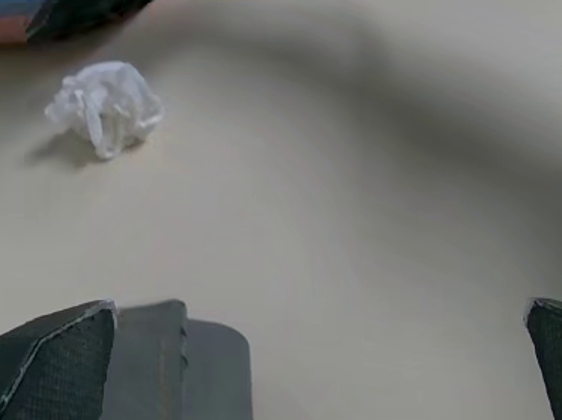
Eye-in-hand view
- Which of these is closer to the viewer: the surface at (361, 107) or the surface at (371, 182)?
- the surface at (371, 182)
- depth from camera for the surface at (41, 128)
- 10.4 in
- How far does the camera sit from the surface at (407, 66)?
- 11.9 in
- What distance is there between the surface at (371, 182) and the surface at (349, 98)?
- 2.3 in
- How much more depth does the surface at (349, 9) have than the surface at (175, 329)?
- 6.3 in
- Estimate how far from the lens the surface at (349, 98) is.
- 11.1 in
